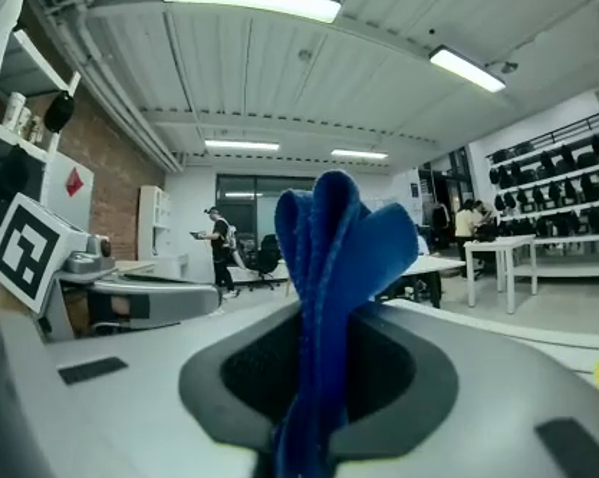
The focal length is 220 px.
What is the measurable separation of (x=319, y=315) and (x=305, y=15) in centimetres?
175.0

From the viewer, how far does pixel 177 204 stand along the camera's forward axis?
433.4 centimetres

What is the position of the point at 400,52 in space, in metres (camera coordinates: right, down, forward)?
(0.902, -1.690, 1.380)

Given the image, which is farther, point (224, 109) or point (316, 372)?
point (224, 109)

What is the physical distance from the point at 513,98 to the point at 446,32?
192.8cm

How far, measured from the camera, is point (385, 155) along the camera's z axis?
3.795m

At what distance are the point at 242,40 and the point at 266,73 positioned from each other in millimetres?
541

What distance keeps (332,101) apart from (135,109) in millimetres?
2571

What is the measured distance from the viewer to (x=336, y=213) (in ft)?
0.321

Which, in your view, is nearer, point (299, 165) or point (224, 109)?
point (224, 109)

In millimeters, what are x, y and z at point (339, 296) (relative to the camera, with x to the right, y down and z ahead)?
(17, 26, 97)

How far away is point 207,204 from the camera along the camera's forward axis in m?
4.532

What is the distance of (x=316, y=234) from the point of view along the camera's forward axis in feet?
0.322

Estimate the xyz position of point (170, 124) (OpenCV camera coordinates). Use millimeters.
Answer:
(-1961, -1586, 2691)

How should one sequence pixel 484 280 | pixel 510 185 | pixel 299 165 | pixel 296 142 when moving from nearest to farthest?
pixel 510 185 < pixel 484 280 < pixel 296 142 < pixel 299 165

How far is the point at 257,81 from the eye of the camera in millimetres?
2157

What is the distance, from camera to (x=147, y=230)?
3249 millimetres

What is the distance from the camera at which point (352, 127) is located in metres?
3.315

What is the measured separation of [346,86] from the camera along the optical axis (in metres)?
2.248

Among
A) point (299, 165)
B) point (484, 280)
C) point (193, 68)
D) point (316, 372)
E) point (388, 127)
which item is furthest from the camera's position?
point (299, 165)

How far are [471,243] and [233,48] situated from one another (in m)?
3.333

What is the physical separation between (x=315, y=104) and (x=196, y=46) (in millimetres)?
1709

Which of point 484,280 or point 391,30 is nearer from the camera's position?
point 391,30
